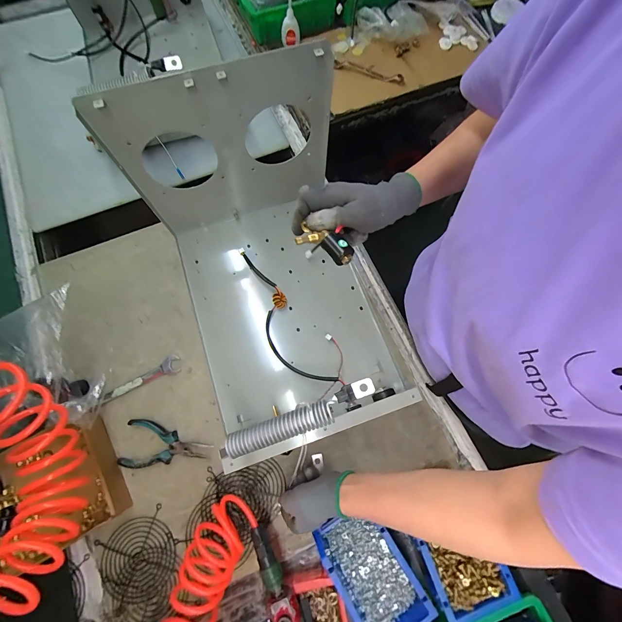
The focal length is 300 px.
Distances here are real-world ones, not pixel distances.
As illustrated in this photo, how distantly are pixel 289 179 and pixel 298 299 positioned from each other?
236mm

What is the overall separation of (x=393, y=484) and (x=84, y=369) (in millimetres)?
564

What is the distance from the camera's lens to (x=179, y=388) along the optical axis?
1.819 ft

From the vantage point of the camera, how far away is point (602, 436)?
0.197 meters

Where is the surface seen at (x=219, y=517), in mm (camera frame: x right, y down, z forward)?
(-139, 314, 457)

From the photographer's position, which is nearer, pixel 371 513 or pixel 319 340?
pixel 371 513

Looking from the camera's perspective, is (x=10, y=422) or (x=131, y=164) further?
(x=131, y=164)

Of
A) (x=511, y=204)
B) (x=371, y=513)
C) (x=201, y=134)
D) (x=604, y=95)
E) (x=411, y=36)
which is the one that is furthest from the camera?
(x=411, y=36)

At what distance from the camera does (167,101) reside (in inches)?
15.07

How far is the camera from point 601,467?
20.7 cm

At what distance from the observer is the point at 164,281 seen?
62.1cm

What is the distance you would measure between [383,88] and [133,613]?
1291 mm

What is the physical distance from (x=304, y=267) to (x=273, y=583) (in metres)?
0.500

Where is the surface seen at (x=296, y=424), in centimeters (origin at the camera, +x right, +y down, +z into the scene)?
(-1.9, 14.8, 39.0)

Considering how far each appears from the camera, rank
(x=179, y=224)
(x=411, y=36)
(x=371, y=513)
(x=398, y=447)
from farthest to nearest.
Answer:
(x=411, y=36)
(x=179, y=224)
(x=398, y=447)
(x=371, y=513)

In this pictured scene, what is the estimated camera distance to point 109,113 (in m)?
0.377

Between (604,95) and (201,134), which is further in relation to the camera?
(201,134)

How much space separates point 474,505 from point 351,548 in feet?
0.820

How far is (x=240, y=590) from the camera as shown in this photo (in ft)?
1.531

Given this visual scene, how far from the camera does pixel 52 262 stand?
62.7 centimetres

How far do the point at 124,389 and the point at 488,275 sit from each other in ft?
1.971

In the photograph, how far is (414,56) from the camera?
77.5 centimetres

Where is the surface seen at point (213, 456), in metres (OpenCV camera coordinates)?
(-0.169, 0.251, 0.519)
